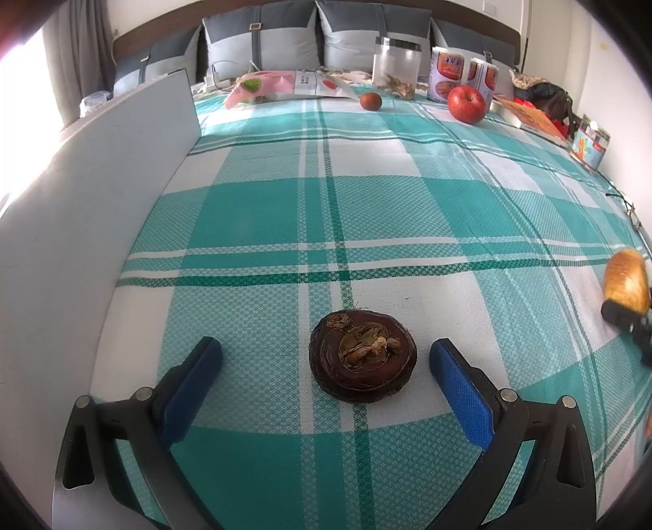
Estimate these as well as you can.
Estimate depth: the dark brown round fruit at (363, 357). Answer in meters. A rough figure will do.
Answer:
approx. 0.09 meters
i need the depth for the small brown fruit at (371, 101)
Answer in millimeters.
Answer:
approx. 288 millimeters
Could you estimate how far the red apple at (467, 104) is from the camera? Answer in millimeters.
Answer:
approx. 273 millimeters
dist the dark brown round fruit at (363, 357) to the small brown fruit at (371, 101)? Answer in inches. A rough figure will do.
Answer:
approx. 13 inches
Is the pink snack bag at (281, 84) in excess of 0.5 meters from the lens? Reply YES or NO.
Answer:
NO
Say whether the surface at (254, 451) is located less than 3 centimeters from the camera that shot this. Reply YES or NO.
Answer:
NO
